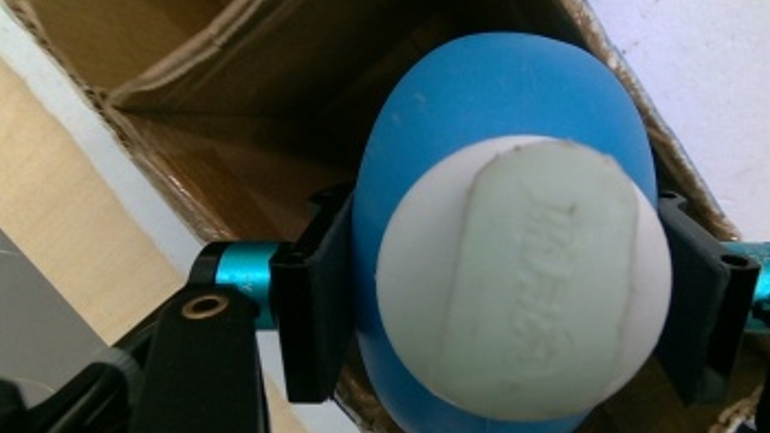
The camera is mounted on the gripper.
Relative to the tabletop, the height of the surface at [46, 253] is 0.00 meters.
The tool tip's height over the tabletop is 0.16 meters.
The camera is 0.27 meters above the tabletop.
